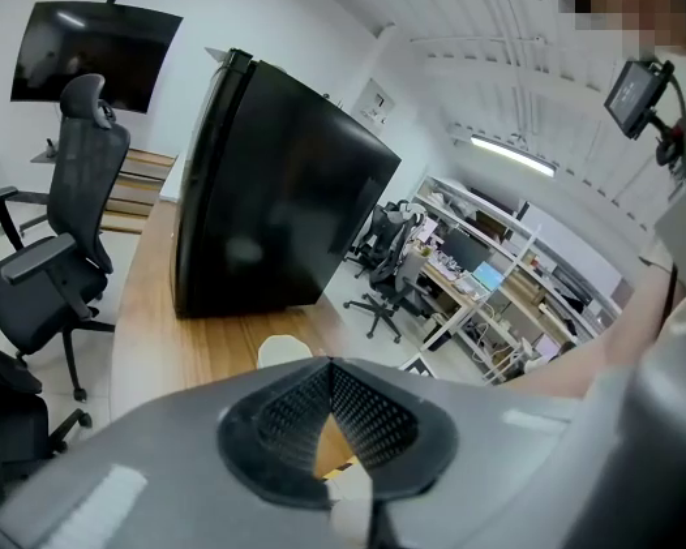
The surface at 481,270 and the surface at 148,294: which one is nearer to the camera? Answer: The surface at 148,294.
Distance of the surface at 487,185 from the lens (meters)? Roughly is fine. Answer: 3.5m.
What is the distance between the camera and the surface at 450,176 (meters)? Roughly is fine. Answer: 3.6m.
Please tell me whether the surface at 368,329 or the surface at 365,275 is farther from the camera. Answer: The surface at 365,275.
If you stretched a string from the surface at 365,275 straight to the surface at 481,270, how long would it be (meters)? Roughly is fine. Answer: 1.5m.
How far does the surface at 500,202 lie from the point of view of this shot (meters)? Roughly is fine. Answer: 3.7m.
